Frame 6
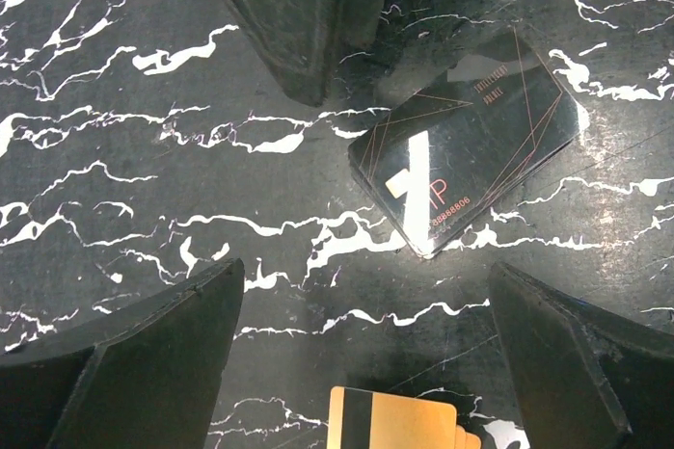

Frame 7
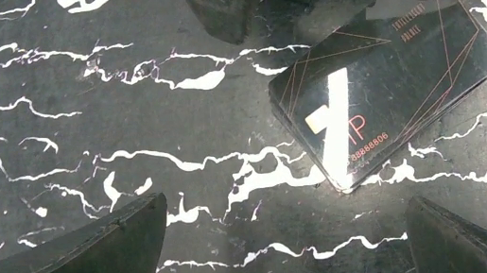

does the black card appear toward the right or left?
right
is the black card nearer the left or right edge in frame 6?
right
